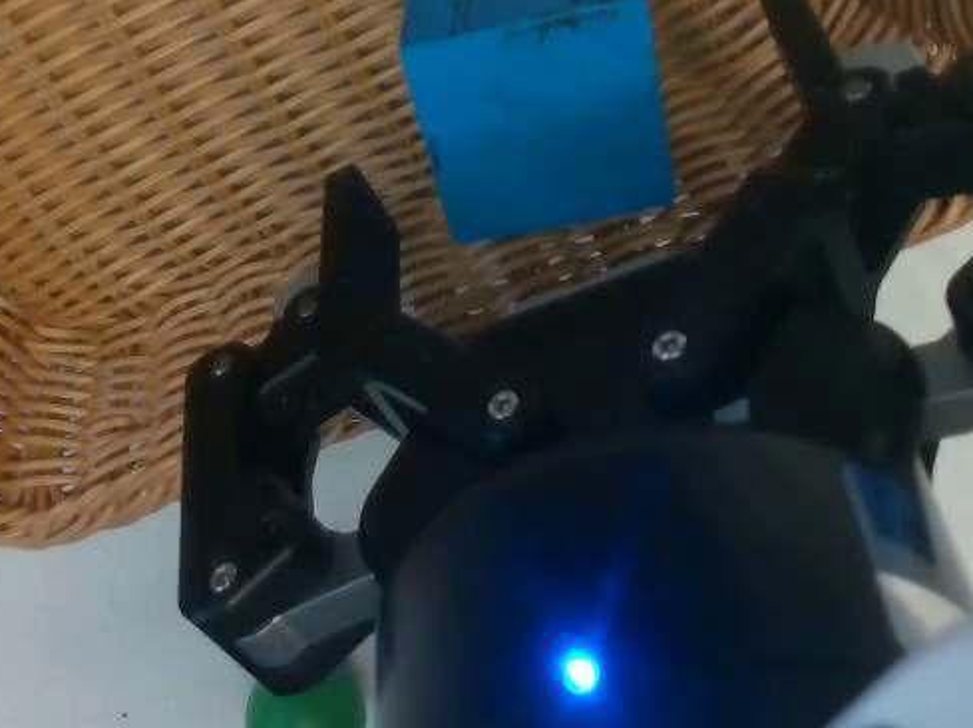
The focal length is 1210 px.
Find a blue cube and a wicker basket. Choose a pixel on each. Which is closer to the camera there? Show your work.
Blue cube: at (536, 74), depth ≈ 23.9 cm
Wicker basket: at (80, 172), depth ≈ 31.9 cm
Depths: 23.9 < 31.9
Closer to the camera: blue cube
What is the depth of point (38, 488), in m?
0.326
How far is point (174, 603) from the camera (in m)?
0.438
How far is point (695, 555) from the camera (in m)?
0.109
